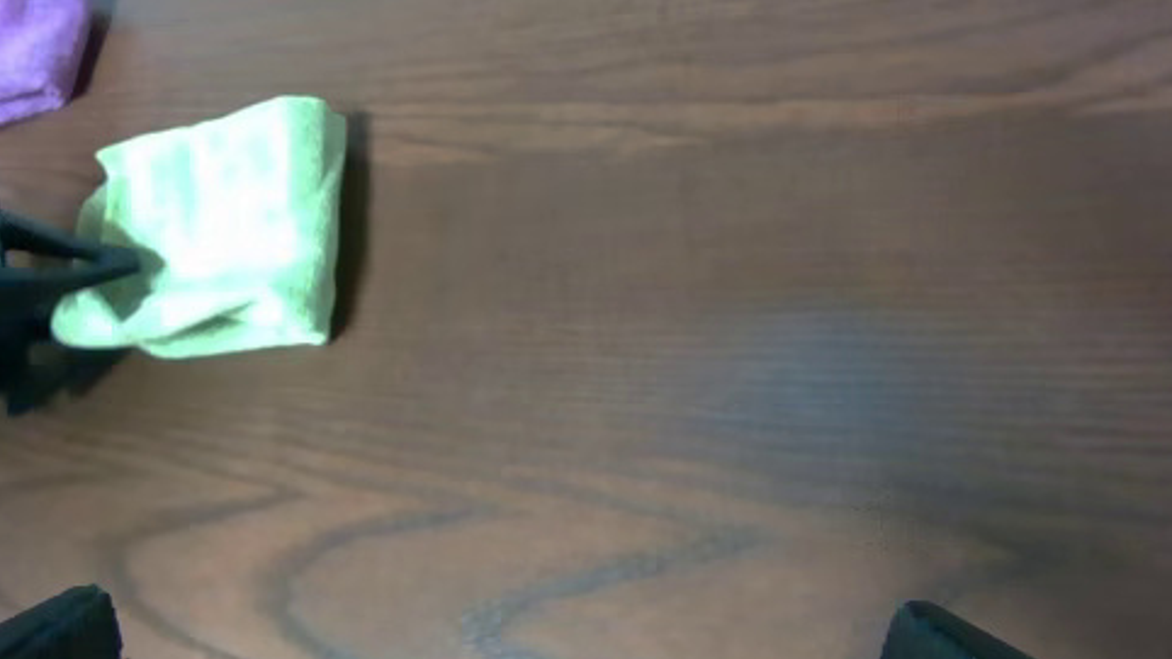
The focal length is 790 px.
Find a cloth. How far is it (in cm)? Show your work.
Pixel: (217, 200)
Endpoints: (189, 356), (206, 123)
Size in pixels = sqrt((206 - 189)^2 + (356 - 123)^2) = 234 px
True size: about 12.3 cm
Distance = focal length * true size / size in pixels = 790 * 12.3 / 234 = 41.5 cm
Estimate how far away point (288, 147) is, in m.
0.393
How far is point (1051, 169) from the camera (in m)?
0.300
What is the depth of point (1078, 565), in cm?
24.4
